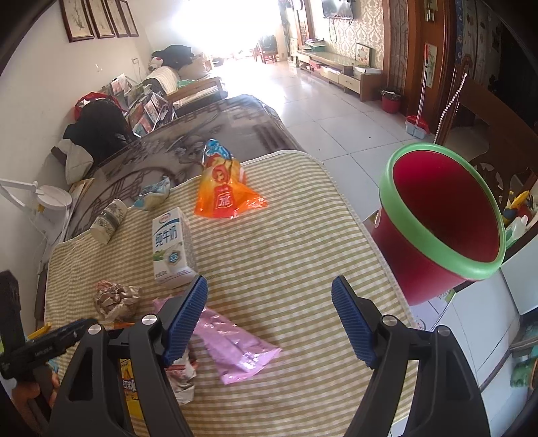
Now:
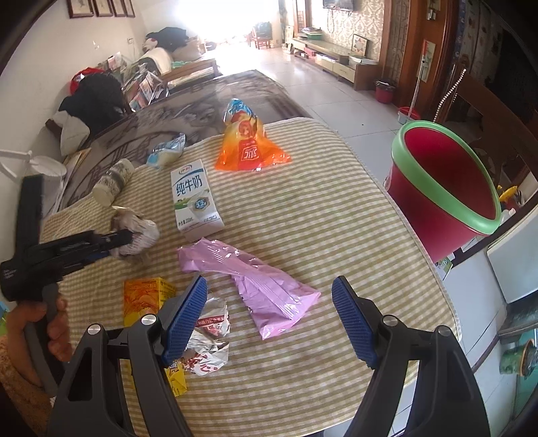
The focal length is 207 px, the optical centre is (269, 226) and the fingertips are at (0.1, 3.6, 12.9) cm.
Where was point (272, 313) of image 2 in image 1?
[232, 365]
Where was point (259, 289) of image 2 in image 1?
[215, 346]
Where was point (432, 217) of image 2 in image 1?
[416, 264]
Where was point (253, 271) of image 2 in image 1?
[209, 331]
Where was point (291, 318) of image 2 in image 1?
[248, 371]
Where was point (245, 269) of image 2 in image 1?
[204, 328]
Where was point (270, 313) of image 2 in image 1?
[229, 364]
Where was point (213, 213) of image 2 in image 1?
[184, 267]
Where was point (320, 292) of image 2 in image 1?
[281, 348]
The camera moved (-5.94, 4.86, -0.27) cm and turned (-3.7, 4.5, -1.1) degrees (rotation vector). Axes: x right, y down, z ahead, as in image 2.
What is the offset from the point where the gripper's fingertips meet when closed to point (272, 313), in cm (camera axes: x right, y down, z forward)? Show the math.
Same point in image 1: (232, 365)
Lens distortion: too large to triangulate
Estimated depth: about 18.5 cm
Right of the camera: about 0.3 cm
Down from the camera: about 8.3 cm
From the fingertips = (right, down, depth) - fingertips = (0.3, 8.3, 18.5) - (0.1, 3.6, 12.9) = (0.2, 4.7, 5.6) cm
Between the fingers? no
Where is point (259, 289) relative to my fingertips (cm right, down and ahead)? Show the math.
Same point in image 1: (215, 346)
Lens distortion: too large to triangulate
Estimated depth: about 17.5 cm
Right of the camera: about -0.8 cm
Down from the camera: about 5.5 cm
From the fingertips = (right, down, depth) - fingertips = (-0.8, 5.5, 17.5) - (0.1, 3.6, 12.9) = (-0.9, 1.9, 4.6) cm
Between the fingers? no
